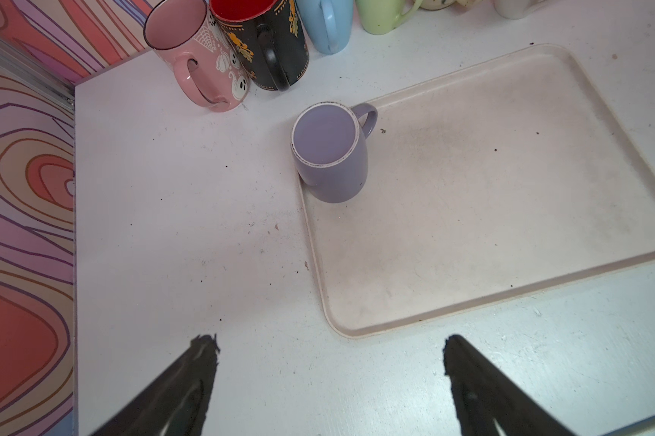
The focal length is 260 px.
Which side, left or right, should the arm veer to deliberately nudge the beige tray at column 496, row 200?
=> right
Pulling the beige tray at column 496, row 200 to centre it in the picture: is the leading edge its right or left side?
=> left
